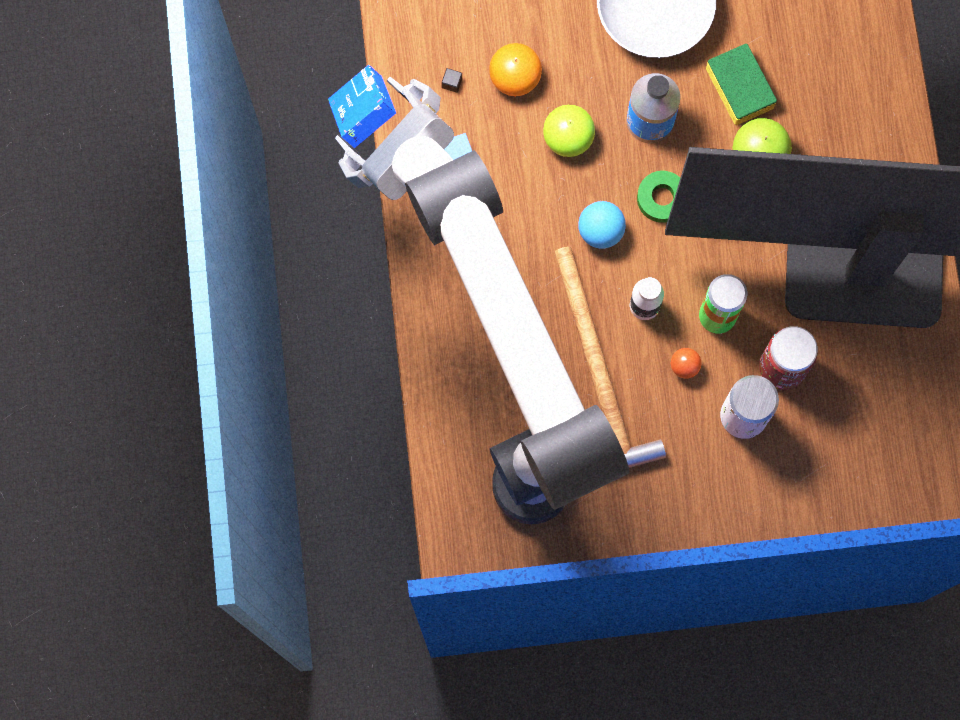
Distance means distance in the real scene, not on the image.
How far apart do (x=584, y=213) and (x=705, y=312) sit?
22.1 centimetres

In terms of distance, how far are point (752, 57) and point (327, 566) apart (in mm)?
1123

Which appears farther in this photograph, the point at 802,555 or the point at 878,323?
the point at 878,323

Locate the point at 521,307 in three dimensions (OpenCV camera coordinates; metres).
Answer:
(0.047, -0.059, 2.333)

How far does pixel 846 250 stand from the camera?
9.636ft

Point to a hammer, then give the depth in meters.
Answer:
(599, 363), 2.887 meters

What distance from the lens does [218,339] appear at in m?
2.518

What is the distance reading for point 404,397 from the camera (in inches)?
114.33

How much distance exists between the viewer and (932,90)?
364.0 centimetres

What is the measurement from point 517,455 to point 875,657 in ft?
3.598

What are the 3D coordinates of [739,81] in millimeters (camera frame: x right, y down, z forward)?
(372, -399, 2968)

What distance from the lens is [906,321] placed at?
2.914m

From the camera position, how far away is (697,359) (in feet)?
9.435

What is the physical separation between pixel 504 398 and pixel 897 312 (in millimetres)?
566

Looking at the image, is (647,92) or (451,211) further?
(647,92)

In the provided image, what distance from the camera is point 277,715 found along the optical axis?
3410 millimetres

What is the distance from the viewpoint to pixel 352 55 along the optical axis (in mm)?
3659

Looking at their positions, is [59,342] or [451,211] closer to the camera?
[451,211]

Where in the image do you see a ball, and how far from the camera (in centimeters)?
(686,363), 287.0 centimeters
